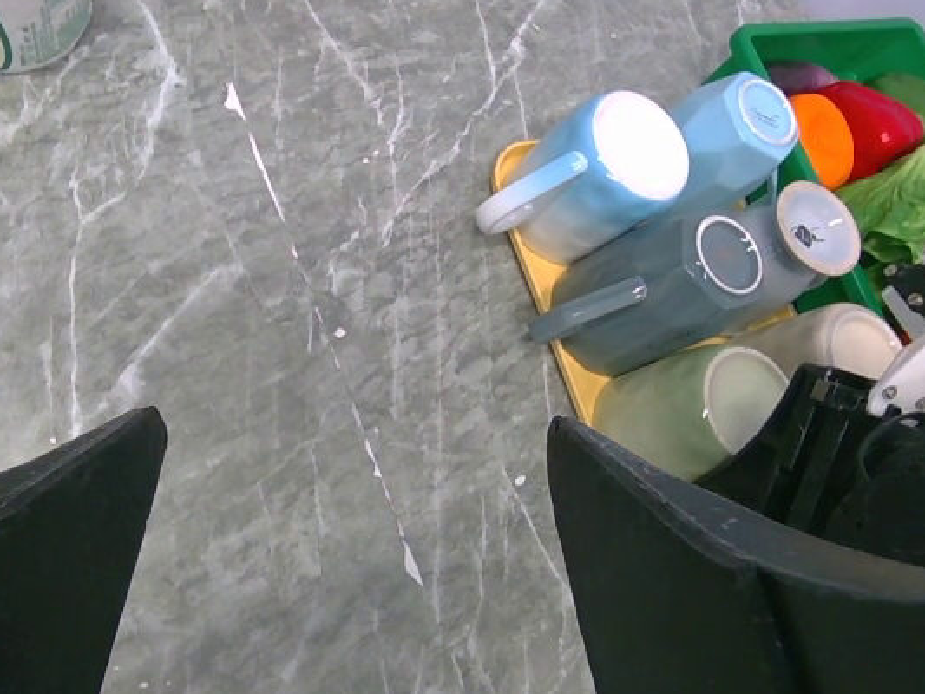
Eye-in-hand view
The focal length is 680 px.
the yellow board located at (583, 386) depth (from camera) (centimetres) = 44.9
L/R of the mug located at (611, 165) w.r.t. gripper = right
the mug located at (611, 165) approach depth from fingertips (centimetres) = 24.9
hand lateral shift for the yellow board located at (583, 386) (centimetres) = right: 13.9
